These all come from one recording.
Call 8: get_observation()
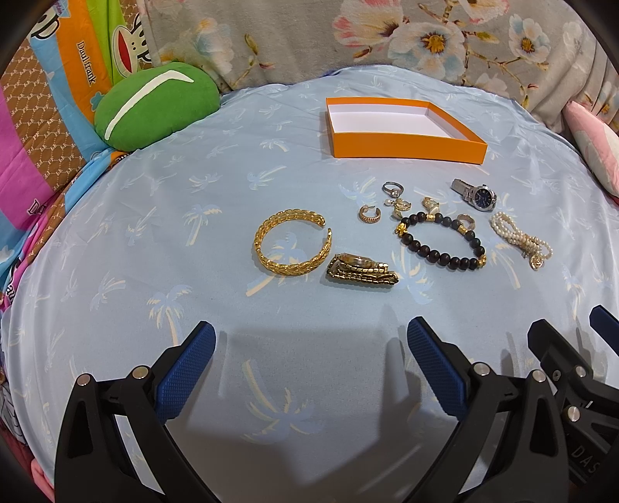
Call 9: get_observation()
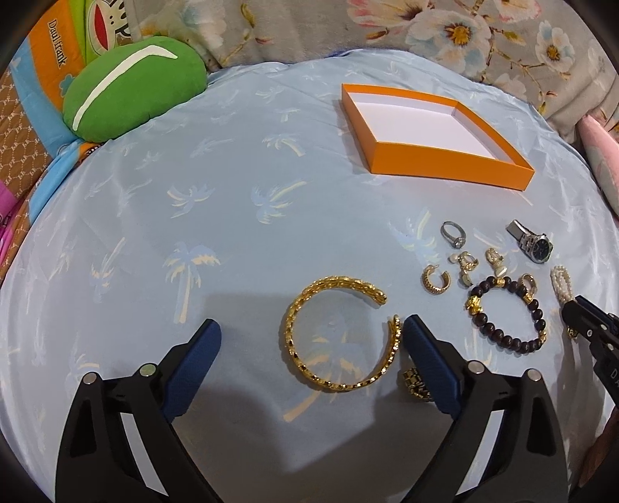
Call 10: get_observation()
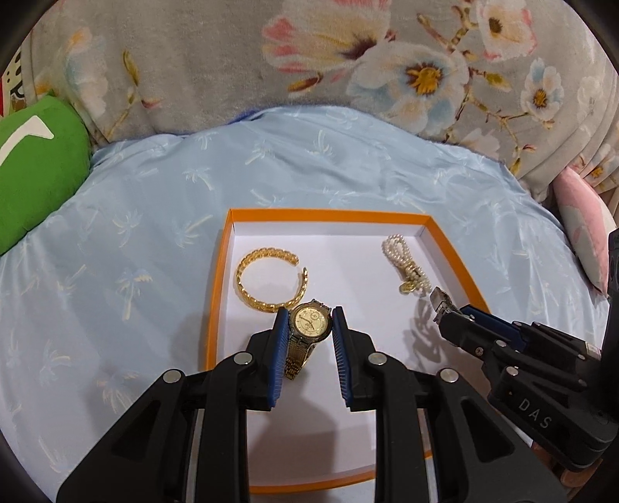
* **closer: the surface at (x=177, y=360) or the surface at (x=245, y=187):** The surface at (x=177, y=360).
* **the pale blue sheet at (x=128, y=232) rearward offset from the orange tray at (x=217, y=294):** 4.8 cm.
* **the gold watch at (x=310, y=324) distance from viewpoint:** 10.9 cm.
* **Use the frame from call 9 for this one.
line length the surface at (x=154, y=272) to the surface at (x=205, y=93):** 41.0 cm.
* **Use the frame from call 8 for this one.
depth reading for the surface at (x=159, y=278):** 16.3 cm.
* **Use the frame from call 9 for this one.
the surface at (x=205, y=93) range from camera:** 36.2 cm.
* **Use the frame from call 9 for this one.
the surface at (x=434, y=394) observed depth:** 7.0 cm.
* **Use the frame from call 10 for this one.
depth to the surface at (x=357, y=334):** 9.3 cm.
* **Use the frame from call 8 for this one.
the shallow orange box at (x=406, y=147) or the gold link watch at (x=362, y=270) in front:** The gold link watch.
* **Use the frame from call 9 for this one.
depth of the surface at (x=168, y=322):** 11.5 cm.
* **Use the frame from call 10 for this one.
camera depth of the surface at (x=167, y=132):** 32.2 cm.
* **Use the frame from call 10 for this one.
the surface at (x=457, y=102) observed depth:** 30.9 cm.
